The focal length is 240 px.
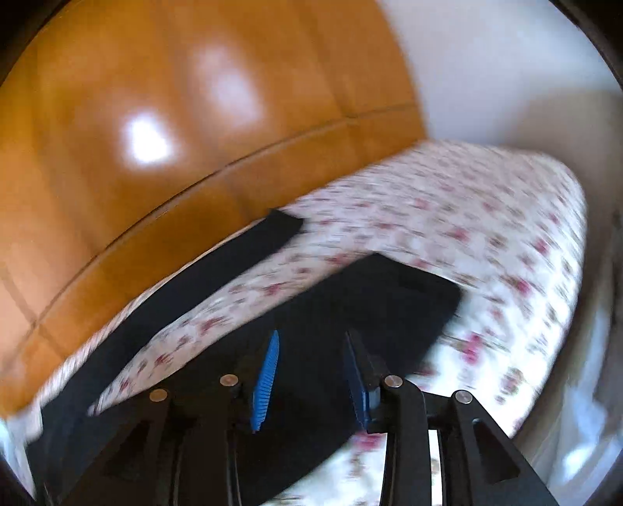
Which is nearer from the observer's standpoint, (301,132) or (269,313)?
(269,313)

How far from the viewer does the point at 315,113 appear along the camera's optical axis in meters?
0.535

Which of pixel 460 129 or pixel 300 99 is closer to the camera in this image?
pixel 300 99

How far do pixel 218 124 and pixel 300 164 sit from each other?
0.772ft

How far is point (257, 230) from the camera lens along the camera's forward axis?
0.436 meters

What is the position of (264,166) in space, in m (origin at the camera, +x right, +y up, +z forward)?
(-0.109, 0.257, 0.542)

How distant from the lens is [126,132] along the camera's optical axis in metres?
0.348

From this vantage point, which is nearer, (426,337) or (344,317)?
(426,337)

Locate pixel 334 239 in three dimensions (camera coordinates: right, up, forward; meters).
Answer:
(0.039, 0.047, 0.360)

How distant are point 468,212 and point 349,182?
0.323 meters

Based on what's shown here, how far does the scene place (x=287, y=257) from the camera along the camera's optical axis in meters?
0.363

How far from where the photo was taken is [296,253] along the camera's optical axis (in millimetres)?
365

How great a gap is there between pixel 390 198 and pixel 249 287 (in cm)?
30.2

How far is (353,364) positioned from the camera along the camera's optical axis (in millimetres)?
87

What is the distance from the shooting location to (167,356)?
0.867 ft

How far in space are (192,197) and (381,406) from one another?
0.562m

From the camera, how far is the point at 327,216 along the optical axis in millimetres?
437
